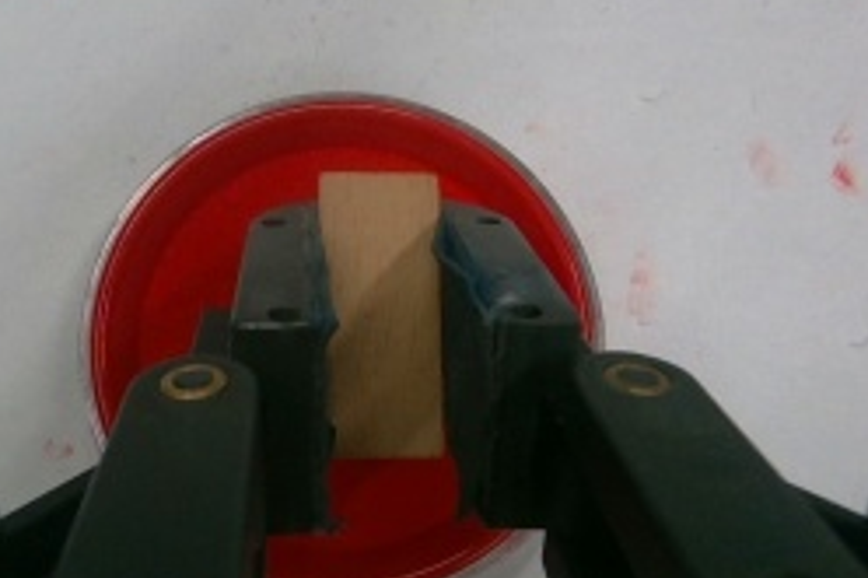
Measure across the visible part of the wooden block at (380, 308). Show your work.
Real size ≈ 3.9 cm
Opposite edges: (379, 172), (383, 456)
Size in pixels = √((383 − 379)² + (456 − 172)²) = 284 px
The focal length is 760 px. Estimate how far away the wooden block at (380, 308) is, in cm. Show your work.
Depth = focal length × real size / size in pixels = 760 × 3.9 / 284 = 10.4 cm
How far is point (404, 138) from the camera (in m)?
0.120
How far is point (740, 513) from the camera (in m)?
0.060
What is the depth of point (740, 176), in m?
0.133
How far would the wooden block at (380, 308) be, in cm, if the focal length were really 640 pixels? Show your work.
Depth = focal length × real size / size in pixels = 640 × 3.9 / 284 = 8.8 cm
